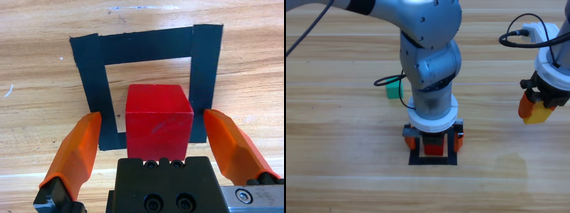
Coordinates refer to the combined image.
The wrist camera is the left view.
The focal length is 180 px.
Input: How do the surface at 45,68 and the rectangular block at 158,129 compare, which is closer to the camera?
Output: the rectangular block at 158,129
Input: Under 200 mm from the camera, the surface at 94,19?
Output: yep
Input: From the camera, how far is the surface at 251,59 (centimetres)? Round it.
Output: 13 cm
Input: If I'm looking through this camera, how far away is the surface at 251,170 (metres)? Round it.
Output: 0.09 m
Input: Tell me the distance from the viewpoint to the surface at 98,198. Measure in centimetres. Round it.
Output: 21 cm
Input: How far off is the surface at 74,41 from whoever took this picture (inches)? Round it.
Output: 5 in
